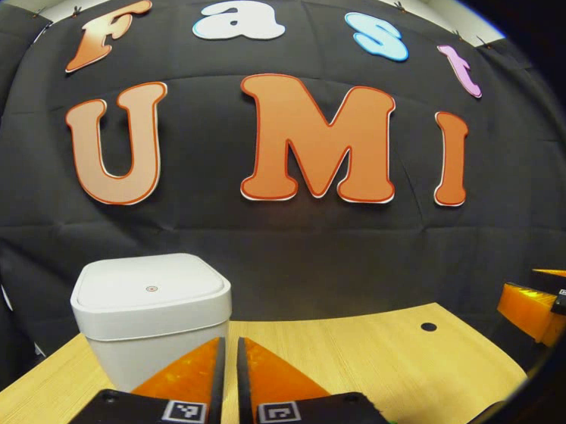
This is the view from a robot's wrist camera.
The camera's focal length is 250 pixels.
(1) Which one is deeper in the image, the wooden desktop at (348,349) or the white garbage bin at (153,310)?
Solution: the wooden desktop
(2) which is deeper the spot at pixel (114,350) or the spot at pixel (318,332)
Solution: the spot at pixel (318,332)
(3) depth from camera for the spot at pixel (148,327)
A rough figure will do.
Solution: 22 centimetres
